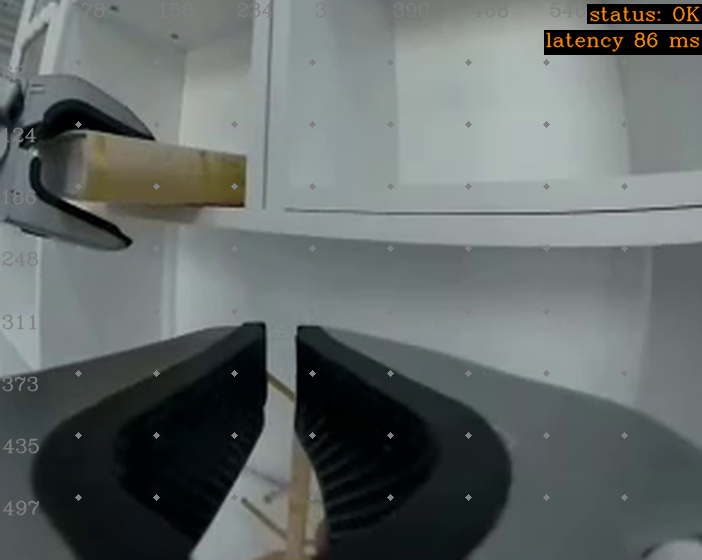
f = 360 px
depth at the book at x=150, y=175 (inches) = 8
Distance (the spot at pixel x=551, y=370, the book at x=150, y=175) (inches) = 17
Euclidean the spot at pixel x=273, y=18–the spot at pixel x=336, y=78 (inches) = 3
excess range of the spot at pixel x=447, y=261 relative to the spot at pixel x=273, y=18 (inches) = 9
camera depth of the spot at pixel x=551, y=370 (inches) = 16
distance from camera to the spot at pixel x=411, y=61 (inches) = 15
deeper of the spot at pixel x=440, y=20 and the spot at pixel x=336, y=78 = spot at pixel x=440, y=20
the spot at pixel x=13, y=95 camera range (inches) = 6
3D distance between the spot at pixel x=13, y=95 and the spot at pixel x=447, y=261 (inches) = 17
